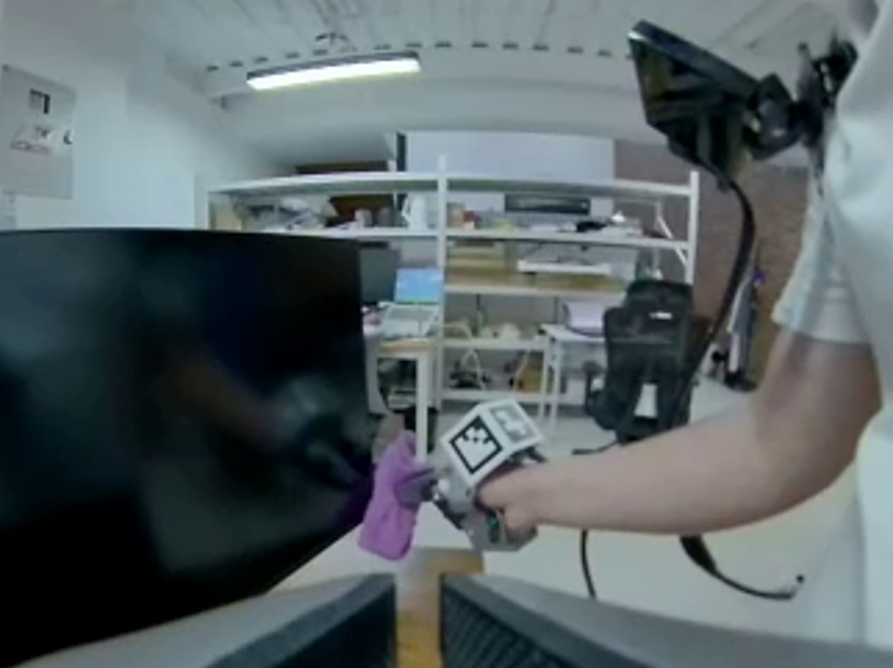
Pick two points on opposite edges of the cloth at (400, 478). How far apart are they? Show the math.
Real size ≈ 16.6 cm
Edges: (382, 554), (411, 436)
Apparent size = √((411 - 382)² + (554 - 436)²) = 122 px
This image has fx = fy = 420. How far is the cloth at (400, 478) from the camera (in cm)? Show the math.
Distance from the camera = focal length · real size / apparent size = 420 · 16.6 / 122 = 57.1 cm
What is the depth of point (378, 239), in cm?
300.6
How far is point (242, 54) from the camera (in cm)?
257.8
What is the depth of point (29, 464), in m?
0.21
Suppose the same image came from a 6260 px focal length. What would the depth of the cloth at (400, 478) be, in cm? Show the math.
Distance from the camera = focal length · real size / apparent size = 6260 · 16.6 / 122 = 851.8 cm
